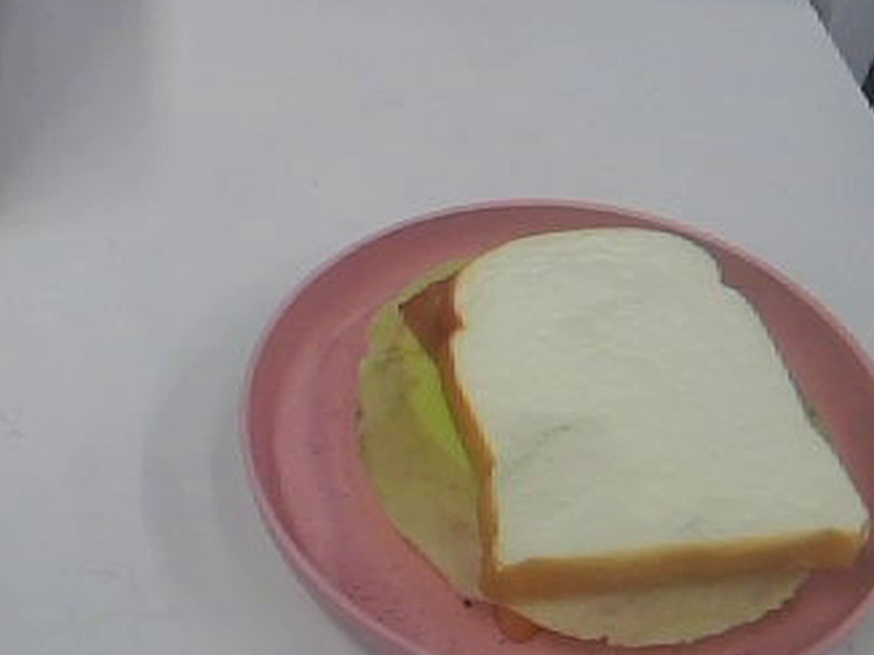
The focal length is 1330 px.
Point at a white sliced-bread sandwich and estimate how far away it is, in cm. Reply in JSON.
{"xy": [645, 450], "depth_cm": 39.8}
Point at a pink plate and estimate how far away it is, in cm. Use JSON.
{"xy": [319, 503], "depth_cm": 44.0}
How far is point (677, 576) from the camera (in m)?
0.389
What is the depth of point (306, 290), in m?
0.475
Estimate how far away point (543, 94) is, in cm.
59.4
